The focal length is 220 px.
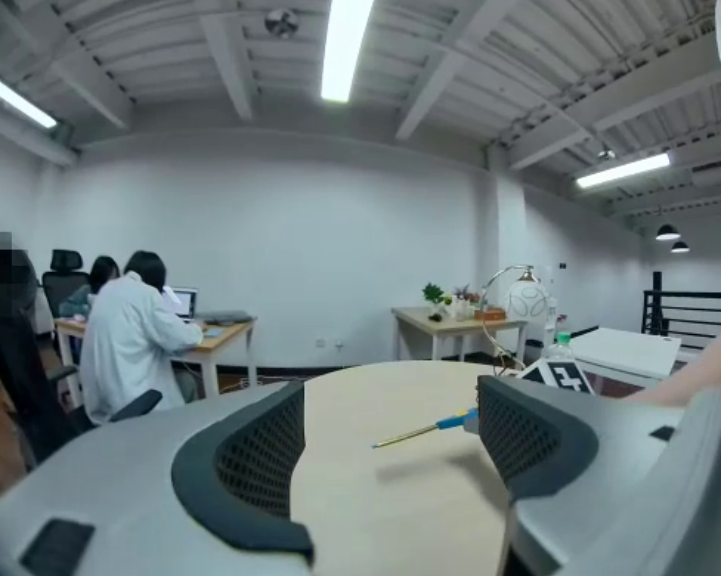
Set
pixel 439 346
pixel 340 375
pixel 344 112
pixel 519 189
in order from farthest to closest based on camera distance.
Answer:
1. pixel 519 189
2. pixel 344 112
3. pixel 439 346
4. pixel 340 375

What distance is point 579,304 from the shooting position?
10.609 feet

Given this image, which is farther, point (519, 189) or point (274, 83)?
point (519, 189)

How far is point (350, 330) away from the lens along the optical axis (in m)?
2.504

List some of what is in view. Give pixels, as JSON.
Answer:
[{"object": "squeegee", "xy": [441, 424]}]

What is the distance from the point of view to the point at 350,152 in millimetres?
2281

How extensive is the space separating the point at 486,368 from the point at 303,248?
2025 millimetres

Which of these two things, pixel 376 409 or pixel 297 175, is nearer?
pixel 376 409

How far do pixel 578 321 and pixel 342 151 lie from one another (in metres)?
5.274

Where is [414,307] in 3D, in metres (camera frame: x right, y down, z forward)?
(0.623, 0.239, 2.540)

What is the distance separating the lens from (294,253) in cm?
230.9

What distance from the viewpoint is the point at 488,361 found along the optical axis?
2570 mm

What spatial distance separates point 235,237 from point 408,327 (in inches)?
84.29

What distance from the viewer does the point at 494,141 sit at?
2.392m

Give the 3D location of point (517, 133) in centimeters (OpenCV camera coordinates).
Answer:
(201.5, -204.0, 207.7)

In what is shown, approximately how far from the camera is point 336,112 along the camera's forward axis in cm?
213.2

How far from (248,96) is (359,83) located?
1125 millimetres

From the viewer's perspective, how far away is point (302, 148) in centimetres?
218.7
